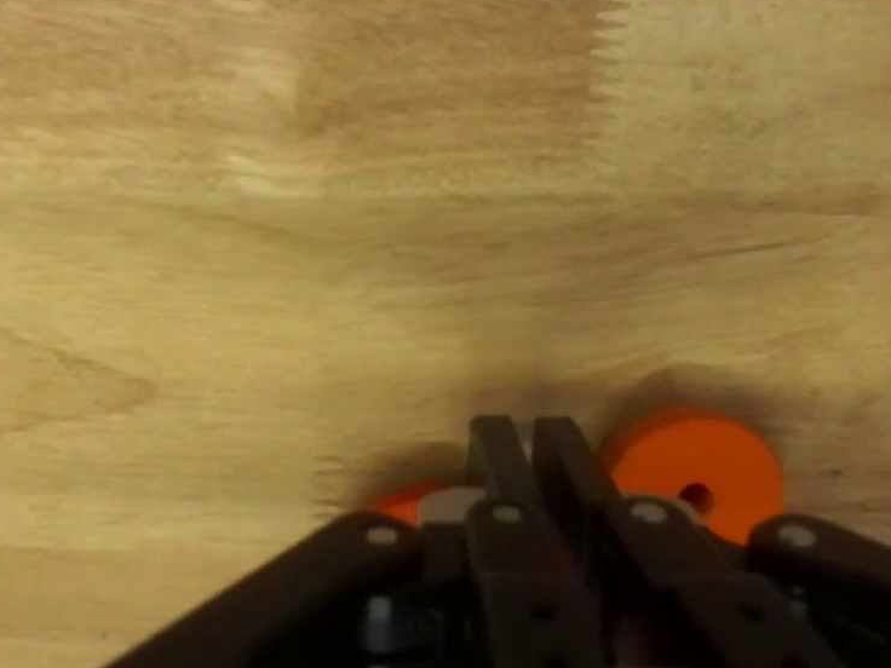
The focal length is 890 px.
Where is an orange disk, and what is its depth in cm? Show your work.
Location: (693, 458)
Edge pixels: (626, 430), (784, 504)
Size in the image = sqrt((784 - 626)^2 + (504 - 430)^2) = 174 px
Real size: about 3.4 cm
Depth = focal length * real size / size in the image = 890 * 3.4 / 174 = 17.4 cm
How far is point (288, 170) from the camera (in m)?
0.167
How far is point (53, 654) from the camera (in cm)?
19.7
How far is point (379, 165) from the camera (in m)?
0.167
